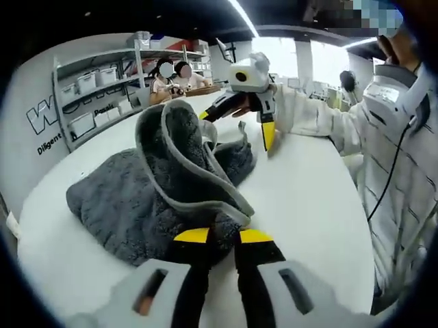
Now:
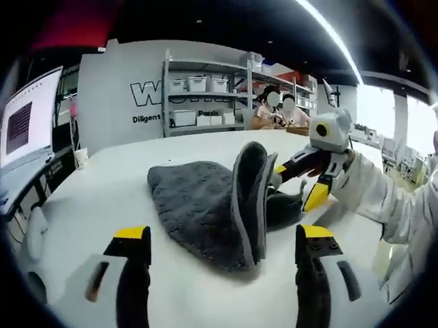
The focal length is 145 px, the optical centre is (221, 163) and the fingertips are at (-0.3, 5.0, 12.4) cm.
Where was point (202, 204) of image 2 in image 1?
[141, 202]
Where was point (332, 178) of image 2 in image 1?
[272, 114]
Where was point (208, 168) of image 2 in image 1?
[123, 158]
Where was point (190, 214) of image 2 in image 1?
[135, 224]
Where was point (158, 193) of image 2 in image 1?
[87, 218]
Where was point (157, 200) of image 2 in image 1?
[90, 228]
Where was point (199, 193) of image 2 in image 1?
[129, 190]
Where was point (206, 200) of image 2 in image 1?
[142, 195]
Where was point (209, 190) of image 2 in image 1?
[139, 180]
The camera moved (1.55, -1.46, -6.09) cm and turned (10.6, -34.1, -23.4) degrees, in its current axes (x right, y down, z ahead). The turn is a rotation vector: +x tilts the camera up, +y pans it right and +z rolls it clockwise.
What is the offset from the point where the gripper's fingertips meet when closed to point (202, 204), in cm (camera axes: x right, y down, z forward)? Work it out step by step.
Same point in image 1: (141, 202)
Lens distortion: too large to triangulate
Depth by eye ≈ 20.9 cm
Right of the camera ≈ -2.8 cm
Down from the camera ≈ 6.1 cm
Offset = (right, down, depth) - fingertips = (-2.8, 6.1, 20.9) - (-0.3, 5.0, 12.4) = (-2.5, 1.1, 8.5) cm
Would closing now pinch that exact spot? no
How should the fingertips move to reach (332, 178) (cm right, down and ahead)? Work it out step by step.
Same point in image 1: (272, 114)
Lens distortion: too large to triangulate
Depth by eye ≈ 16.9 cm
Right of the camera ≈ 16.6 cm
Down from the camera ≈ 2.2 cm
Offset = (right, down, depth) - fingertips = (16.6, 2.2, 16.9) - (-0.3, 5.0, 12.4) = (16.9, -2.8, 4.5) cm
Would closing now pinch that exact spot? no
